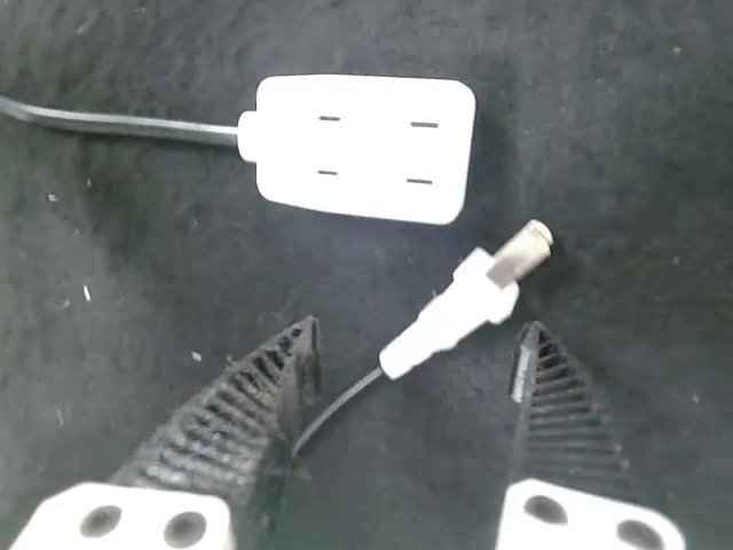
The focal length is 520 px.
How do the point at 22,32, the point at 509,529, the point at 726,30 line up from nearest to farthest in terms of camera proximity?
1. the point at 509,529
2. the point at 726,30
3. the point at 22,32

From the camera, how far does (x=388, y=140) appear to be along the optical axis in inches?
4.52

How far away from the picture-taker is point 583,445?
0.296ft

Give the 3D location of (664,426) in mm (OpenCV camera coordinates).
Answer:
(77, 40, 131)

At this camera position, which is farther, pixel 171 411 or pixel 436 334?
pixel 171 411

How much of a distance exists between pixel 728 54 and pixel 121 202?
0.159 m

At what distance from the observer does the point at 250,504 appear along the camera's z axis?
81 millimetres

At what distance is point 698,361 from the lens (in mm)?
126

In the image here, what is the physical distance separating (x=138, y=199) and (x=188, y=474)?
9.7 cm

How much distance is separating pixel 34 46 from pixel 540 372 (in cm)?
16.3

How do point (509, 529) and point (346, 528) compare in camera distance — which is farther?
point (346, 528)

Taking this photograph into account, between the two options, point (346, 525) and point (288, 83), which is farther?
point (346, 525)

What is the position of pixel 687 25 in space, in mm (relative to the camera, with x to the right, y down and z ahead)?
(70, -52, 111)

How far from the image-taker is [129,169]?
0.153m

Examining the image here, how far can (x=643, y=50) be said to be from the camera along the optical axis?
0.114 m

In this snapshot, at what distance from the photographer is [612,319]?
12.9cm

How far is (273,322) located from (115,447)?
0.079 meters

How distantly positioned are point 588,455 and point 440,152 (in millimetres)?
65

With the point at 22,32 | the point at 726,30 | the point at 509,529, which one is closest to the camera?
the point at 509,529

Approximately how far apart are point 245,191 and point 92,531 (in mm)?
93

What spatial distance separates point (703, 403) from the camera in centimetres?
12.8

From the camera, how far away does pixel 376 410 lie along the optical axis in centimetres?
15.0

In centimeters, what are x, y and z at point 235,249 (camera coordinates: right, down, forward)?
(-3.6, -0.5, 15.1)
